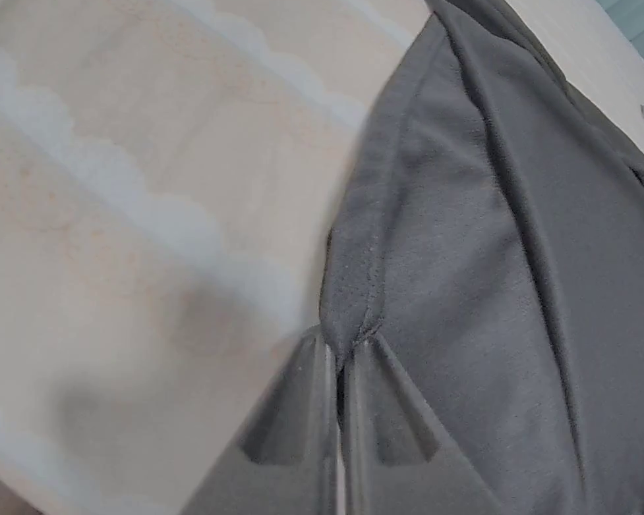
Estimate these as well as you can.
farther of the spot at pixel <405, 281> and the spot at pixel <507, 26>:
the spot at pixel <507, 26>
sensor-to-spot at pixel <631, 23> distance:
90 cm
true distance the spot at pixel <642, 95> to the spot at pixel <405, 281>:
78 cm
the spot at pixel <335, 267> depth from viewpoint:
10 cm
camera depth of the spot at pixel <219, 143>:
10 cm
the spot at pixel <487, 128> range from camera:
15 cm
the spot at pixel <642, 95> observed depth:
47 cm
